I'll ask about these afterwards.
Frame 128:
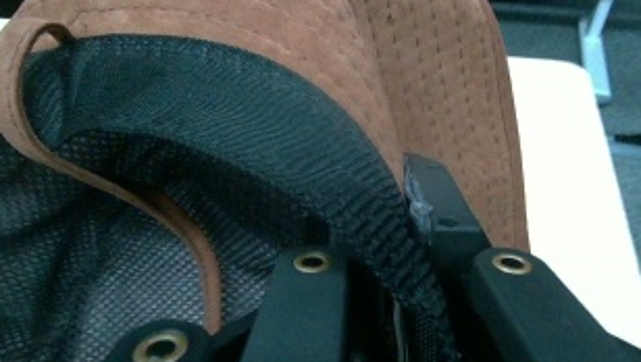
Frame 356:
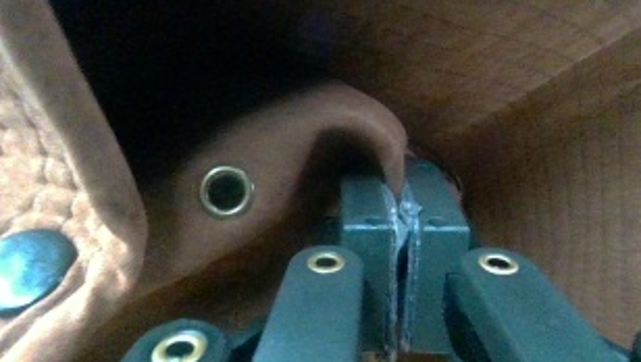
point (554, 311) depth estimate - 2.4 in
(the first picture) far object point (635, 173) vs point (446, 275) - Point (635, 173)
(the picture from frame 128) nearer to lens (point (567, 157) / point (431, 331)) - Point (431, 331)
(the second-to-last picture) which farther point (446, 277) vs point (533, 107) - Point (533, 107)
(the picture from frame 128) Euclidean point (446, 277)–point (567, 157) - 12.9 in
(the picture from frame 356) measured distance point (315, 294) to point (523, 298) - 1.2 in
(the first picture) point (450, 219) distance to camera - 3.2 in
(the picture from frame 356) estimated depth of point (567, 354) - 2.2 in
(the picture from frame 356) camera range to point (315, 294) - 2.7 in
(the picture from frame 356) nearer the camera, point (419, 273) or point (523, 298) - Point (523, 298)
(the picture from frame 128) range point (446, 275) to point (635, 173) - 52.3 in
